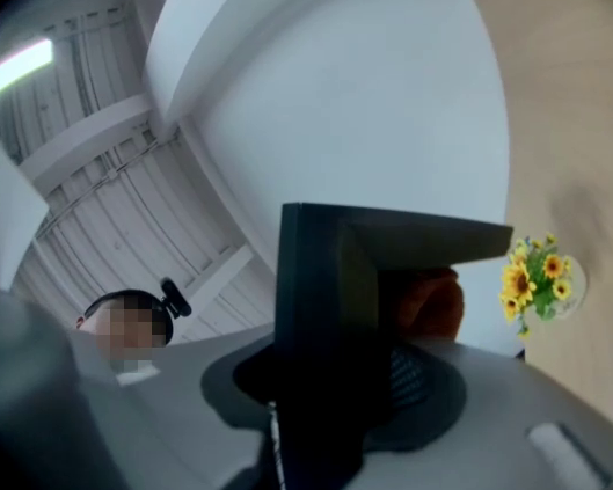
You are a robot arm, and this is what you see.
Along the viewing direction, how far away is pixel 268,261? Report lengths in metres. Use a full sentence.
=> The estimated depth of pixel 268,261 from the camera is 1.706 metres.
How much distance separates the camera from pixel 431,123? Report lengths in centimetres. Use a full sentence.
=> The camera sees pixel 431,123 at a depth of 45.9 centimetres.
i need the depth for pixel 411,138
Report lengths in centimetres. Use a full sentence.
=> Pixel 411,138 appears at a camera distance of 53.8 centimetres.
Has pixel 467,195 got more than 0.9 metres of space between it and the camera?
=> No
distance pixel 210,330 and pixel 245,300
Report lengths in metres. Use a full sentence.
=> Measured in 3D, the distance from pixel 210,330 to pixel 245,300 is 0.494 metres.
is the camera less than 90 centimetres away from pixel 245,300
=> No
